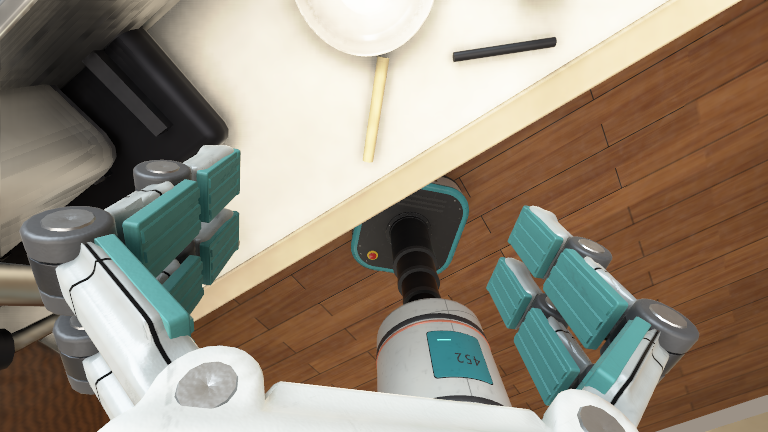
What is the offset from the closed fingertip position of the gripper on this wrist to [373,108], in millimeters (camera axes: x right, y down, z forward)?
(-12, -150, 299)

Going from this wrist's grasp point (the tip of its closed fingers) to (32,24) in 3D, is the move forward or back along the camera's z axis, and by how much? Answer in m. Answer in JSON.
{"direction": "forward", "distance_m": 0.116}

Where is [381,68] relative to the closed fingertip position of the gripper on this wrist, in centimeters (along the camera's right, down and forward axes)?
(-0.1, -19.4, 27.5)

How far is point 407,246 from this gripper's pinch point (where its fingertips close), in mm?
1048

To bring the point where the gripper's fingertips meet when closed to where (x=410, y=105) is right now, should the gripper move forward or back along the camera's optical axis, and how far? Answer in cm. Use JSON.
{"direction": "forward", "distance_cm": 31.3}

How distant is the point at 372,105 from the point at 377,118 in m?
0.018

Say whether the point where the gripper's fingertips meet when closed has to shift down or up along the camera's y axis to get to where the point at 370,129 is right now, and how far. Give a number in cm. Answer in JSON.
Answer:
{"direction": "up", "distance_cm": 12.5}

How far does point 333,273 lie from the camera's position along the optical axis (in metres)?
1.761

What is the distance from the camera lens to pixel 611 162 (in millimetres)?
1516

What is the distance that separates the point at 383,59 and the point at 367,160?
0.443 feet

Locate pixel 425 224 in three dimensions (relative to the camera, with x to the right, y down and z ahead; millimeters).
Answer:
(174, 36, 1385)

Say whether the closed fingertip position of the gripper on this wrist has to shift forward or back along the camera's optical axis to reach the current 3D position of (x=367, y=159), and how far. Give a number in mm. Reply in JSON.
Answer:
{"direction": "forward", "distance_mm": 331}

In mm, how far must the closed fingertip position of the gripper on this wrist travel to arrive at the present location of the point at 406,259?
1009

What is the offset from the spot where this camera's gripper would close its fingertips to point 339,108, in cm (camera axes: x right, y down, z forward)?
(-5.9, -15.5, 31.2)

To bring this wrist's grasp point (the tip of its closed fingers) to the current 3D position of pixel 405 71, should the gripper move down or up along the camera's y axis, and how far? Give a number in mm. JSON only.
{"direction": "up", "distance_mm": 198}

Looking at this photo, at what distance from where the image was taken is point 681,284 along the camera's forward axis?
1.876 m

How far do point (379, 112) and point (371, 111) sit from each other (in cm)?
1.1

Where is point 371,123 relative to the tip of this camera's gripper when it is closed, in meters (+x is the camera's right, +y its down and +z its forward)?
(-0.015, -0.133, 0.308)

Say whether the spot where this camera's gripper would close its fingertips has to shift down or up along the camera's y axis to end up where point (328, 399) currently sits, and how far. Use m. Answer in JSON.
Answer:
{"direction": "down", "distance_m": 0.024}

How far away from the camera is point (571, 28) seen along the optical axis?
0.424 metres
